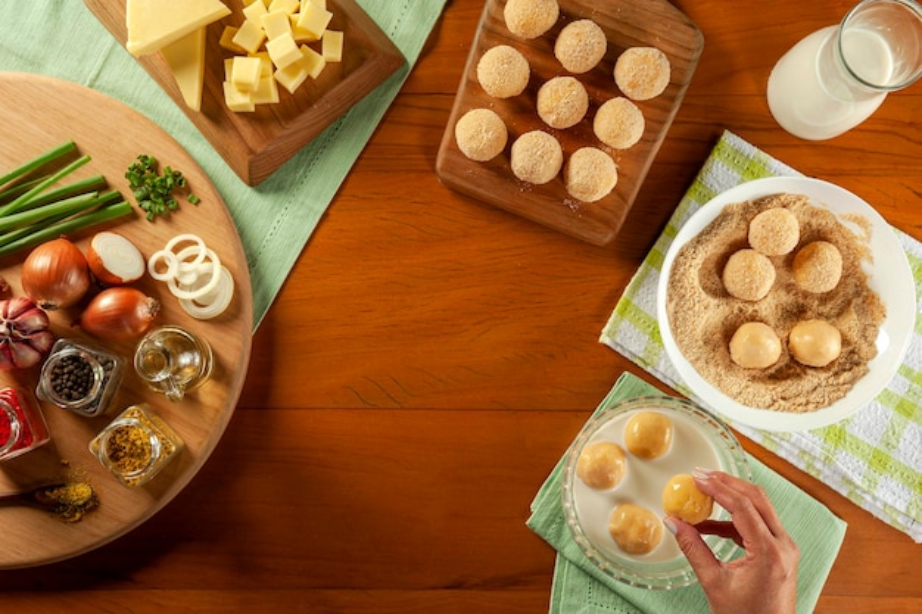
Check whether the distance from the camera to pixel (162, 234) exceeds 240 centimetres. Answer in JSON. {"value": false}
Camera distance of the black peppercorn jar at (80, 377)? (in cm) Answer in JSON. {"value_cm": 90.2}
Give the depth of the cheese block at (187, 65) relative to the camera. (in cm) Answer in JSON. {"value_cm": 92.8}
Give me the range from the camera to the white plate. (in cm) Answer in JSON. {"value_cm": 94.6}
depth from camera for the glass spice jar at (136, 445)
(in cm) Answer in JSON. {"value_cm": 91.6}
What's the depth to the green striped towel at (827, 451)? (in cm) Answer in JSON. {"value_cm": 95.5}
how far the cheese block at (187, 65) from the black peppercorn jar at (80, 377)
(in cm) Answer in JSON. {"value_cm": 26.6}
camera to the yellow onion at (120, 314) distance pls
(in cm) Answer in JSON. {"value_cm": 91.1}
